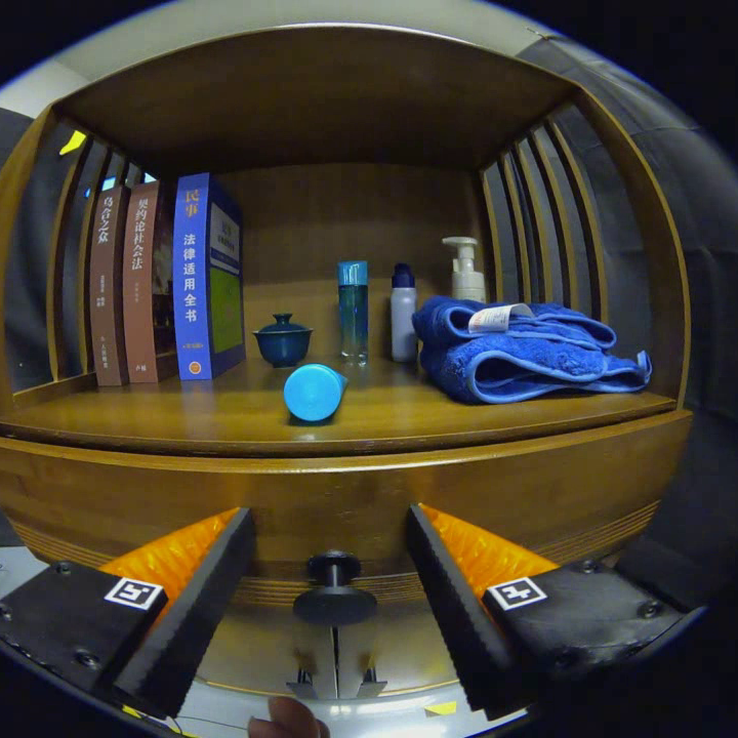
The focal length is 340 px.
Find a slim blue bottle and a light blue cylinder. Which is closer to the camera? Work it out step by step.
Slim blue bottle: at (354, 329), depth ≈ 39.8 cm
Light blue cylinder: at (313, 385), depth ≈ 17.5 cm
Compare the depths: 17.5 < 39.8
Answer: light blue cylinder
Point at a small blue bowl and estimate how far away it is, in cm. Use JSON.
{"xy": [281, 339], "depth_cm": 37.2}
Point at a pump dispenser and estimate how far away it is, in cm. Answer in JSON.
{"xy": [468, 280], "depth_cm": 38.0}
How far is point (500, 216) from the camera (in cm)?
40.0
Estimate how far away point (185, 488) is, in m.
0.129
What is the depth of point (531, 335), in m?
0.202
